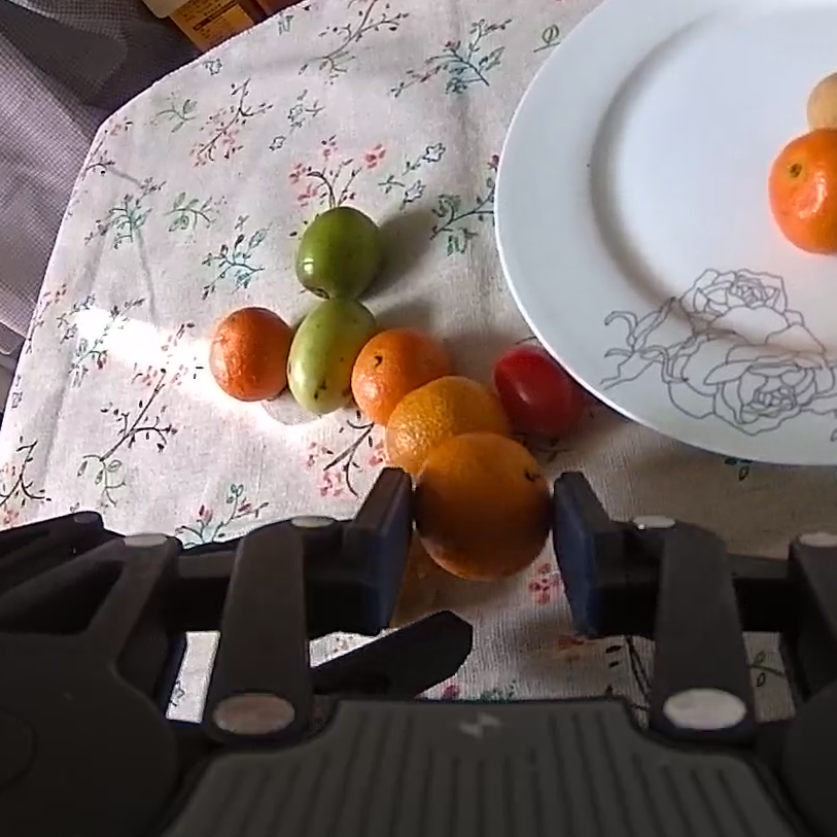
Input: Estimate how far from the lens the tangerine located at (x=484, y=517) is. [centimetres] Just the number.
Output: 13.7
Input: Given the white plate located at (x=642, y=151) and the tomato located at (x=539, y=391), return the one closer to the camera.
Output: tomato
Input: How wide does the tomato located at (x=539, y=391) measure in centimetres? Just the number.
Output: 2.0
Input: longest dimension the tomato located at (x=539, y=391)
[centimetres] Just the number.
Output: 2.9
